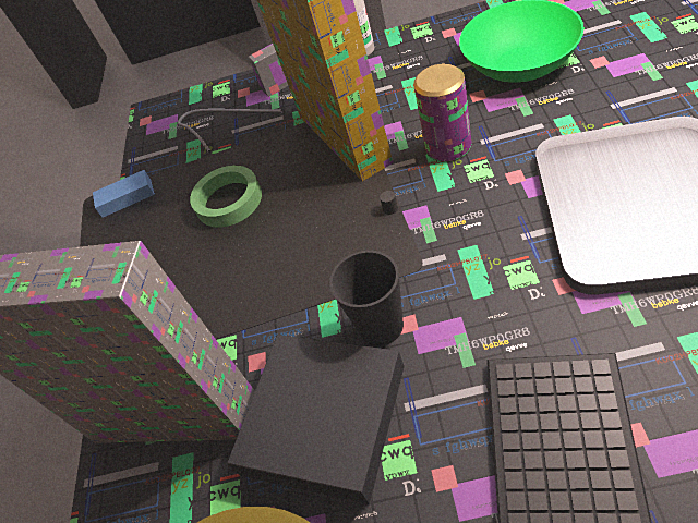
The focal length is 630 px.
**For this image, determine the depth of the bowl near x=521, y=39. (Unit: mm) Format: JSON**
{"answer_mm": 1012}

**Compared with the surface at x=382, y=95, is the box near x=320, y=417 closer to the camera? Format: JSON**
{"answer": true}

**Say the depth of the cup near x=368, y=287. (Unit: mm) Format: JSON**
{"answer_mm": 734}

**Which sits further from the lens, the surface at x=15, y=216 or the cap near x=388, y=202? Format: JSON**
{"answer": "surface at x=15, y=216"}

